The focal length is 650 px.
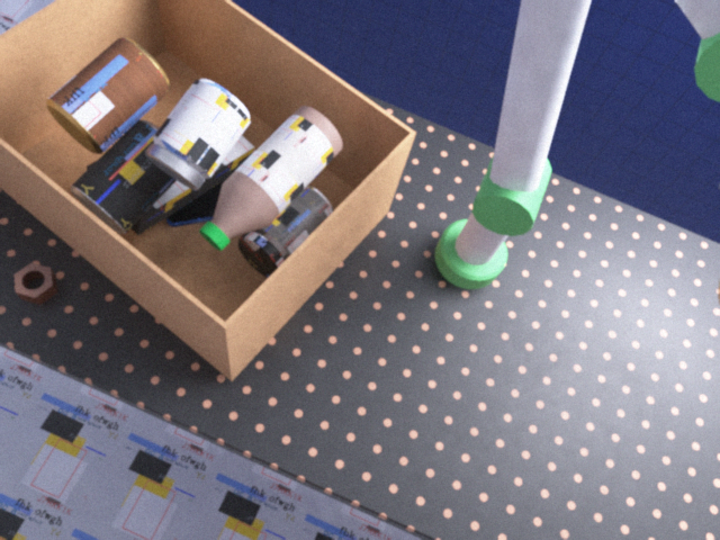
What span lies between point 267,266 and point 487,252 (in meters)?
0.260

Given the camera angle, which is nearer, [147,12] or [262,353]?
[262,353]

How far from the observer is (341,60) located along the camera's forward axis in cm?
134.5

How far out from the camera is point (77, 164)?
0.821 meters

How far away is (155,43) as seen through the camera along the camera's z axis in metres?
0.894

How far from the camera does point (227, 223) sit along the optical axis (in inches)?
25.55

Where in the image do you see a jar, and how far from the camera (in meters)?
(198, 133), 0.644 meters

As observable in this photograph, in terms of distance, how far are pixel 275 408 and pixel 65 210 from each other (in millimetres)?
303

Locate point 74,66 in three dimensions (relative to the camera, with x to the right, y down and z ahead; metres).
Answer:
(-0.350, -0.249, 0.797)

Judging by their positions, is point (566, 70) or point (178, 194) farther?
point (178, 194)

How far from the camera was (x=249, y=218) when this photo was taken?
0.650 meters

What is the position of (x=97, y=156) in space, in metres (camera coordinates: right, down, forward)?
(-0.335, -0.144, 0.830)

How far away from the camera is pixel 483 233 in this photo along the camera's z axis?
0.738 m

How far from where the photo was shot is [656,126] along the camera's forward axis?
1.176 meters

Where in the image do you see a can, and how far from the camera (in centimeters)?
[124,180], 68.0 centimeters

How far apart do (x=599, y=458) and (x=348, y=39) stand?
2.999 feet

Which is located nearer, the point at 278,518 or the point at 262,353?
the point at 262,353

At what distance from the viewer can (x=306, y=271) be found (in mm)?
697

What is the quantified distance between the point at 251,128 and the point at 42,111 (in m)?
0.257
